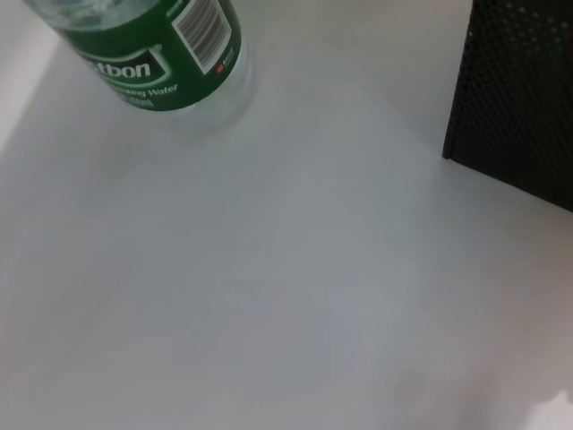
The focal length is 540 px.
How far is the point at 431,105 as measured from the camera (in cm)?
22.9

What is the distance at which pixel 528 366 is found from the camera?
0.194 m

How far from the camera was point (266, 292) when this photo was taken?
0.717 feet

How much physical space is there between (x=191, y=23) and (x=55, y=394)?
155mm

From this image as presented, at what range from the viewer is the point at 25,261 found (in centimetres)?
24.2

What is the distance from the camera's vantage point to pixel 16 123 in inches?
10.42

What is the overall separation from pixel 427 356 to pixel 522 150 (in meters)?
0.081

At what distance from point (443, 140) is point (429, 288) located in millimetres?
62

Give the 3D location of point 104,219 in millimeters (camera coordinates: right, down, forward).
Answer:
(-83, 2, 241)

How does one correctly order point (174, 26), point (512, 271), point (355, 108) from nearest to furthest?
point (174, 26), point (512, 271), point (355, 108)

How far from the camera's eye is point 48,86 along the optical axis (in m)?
0.267

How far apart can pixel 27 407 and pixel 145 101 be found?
0.133 metres

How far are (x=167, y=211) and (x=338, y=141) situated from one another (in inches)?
3.16

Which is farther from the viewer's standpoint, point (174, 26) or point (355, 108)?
point (355, 108)

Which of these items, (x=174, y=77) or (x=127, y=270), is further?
(x=127, y=270)

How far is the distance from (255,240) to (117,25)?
0.098 metres

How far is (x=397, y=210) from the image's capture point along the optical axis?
21.8 cm

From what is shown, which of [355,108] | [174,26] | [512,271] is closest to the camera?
[174,26]

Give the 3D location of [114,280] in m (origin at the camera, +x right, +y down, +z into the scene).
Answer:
(-0.076, 0.027, 0.232)

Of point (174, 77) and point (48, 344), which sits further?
point (48, 344)

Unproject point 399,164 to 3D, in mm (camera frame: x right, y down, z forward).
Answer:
(44, -21, 224)

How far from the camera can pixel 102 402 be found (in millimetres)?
218

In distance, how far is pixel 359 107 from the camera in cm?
23.5
